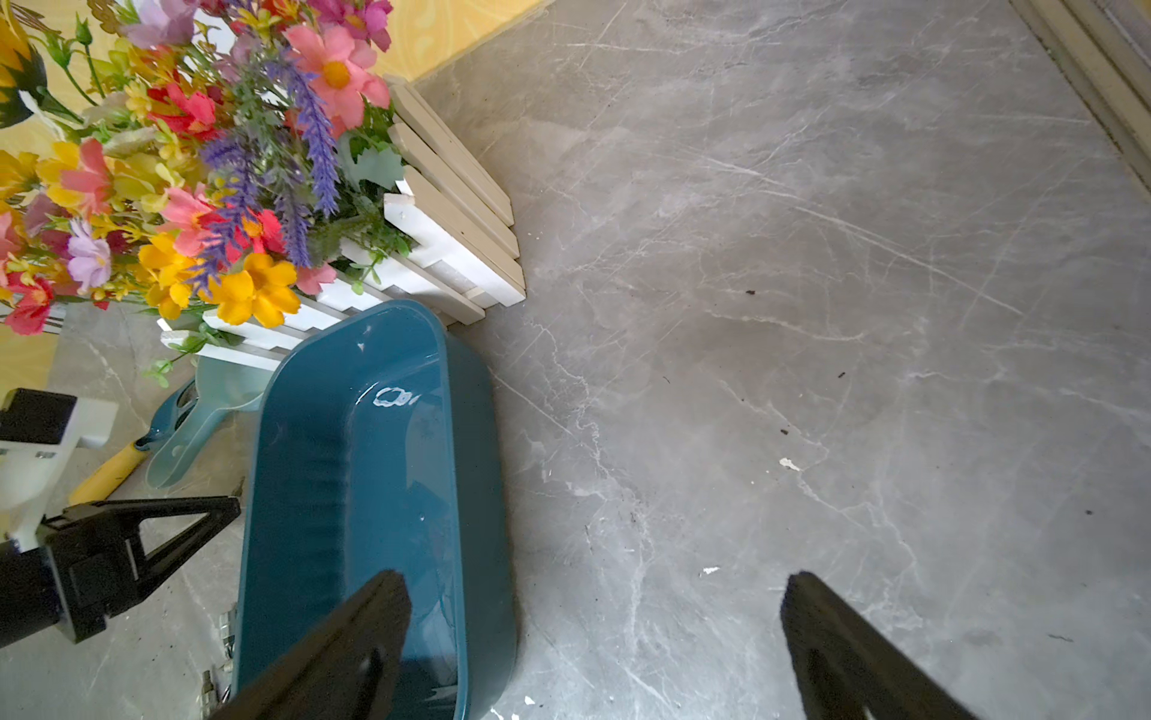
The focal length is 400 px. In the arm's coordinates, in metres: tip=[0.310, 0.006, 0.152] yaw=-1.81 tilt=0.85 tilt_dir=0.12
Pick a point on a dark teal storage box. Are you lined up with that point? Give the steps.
Dark teal storage box: pixel (377, 488)
Where the gripper would land, going straight down: (687, 542)
Offset right in the picture: about -0.232 m
Offset up in the picture: about 0.026 m
Picture right, in the arm's axes = (cos(yaw), sin(yaw)) = (cos(-1.81), sin(-1.81)) = (-0.237, -0.972)
Picture up, in the arm's axes = (-sin(yaw), cos(yaw)) = (0.972, -0.237)
Move = offset right * picture right + offset up * picture up = -0.232 * (-0.237, -0.972) + 0.026 * (0.972, -0.237) = (0.080, 0.219) m
New position = tip + move = (0.310, 0.006) + (0.080, 0.219) = (0.390, 0.225) m
Distance to move = sqrt(0.080^2 + 0.219^2) = 0.233 m
Lined up (within 0.02 m)? 0.233 >= 0.02, so no
